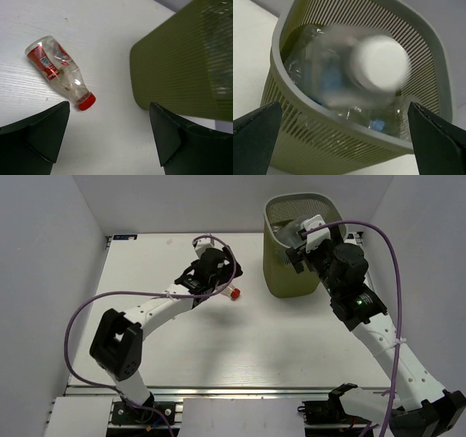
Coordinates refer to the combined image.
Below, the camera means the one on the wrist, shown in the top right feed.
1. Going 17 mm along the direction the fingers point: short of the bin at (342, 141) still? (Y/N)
Y.
